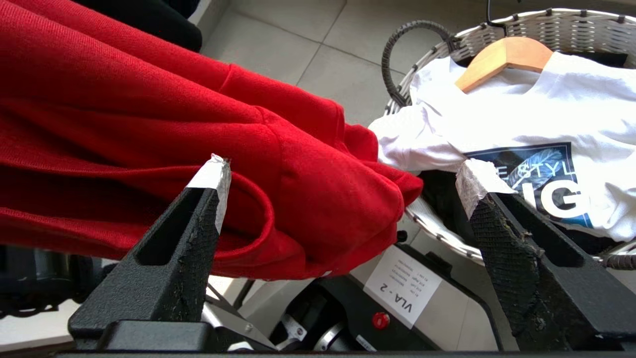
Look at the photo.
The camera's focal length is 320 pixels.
What's the range from the camera to the basket near column 546, row 24? Answer in inches. Roughly is fine. Leave out the unit.

17

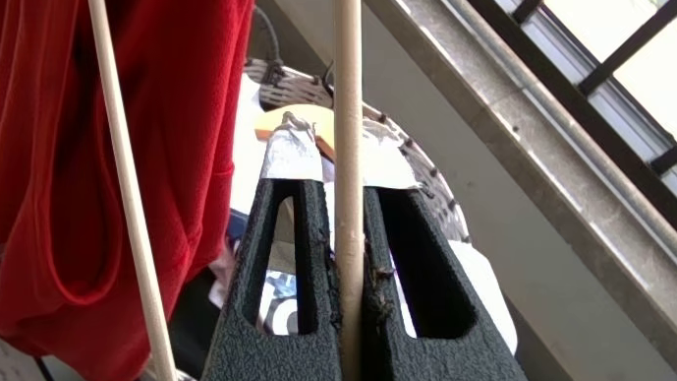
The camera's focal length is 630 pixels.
What's the range from the camera to the spot at pixel column 455, row 27? Answer in inches. Roughly is fine. Leave out the unit.

35

